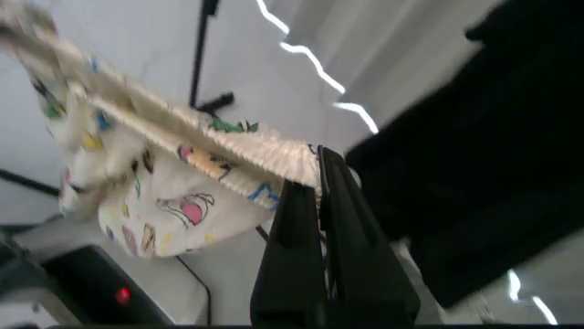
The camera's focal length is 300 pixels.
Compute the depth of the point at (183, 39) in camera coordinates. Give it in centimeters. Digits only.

128.0

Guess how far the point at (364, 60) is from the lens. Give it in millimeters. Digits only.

1326

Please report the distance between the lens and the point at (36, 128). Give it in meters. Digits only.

0.901

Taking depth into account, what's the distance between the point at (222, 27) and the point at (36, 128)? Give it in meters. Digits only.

0.859

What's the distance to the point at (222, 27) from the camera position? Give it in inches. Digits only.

55.0

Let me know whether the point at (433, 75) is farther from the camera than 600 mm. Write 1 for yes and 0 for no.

1

